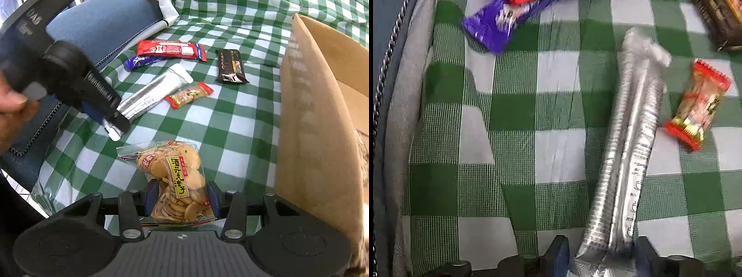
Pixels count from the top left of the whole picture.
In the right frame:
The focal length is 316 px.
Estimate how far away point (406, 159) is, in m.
0.152
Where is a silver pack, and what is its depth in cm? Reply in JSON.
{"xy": [629, 155], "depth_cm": 16.1}
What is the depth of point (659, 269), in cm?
10.0
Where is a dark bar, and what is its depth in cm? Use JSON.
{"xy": [718, 3], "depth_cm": 22.8}
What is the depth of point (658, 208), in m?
0.190
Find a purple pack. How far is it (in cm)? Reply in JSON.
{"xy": [497, 22], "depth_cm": 18.2}
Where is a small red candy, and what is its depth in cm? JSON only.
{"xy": [699, 107], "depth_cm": 20.1}
